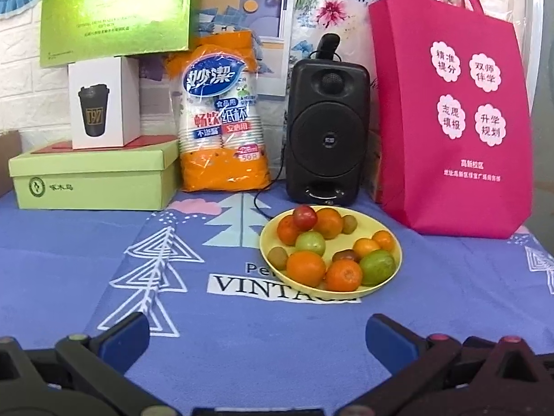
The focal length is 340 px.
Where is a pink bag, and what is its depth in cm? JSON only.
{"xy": [453, 116], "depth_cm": 45.5}
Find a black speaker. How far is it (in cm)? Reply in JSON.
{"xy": [328, 130], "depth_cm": 49.0}
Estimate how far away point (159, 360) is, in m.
0.28
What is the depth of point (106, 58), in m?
0.44
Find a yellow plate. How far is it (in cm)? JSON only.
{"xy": [371, 225], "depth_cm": 47.1}
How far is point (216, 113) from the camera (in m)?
0.52
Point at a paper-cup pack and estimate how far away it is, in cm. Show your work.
Location: (224, 116)
Opposite edges: (179, 118), (256, 109)
Apparent size = √((256 − 179)² + (118 − 109)²) = 78 px
Real size ≈ 12.8 cm
Depth = focal length × real size / apparent size = 340 × 12.8 / 78 = 55.8 cm
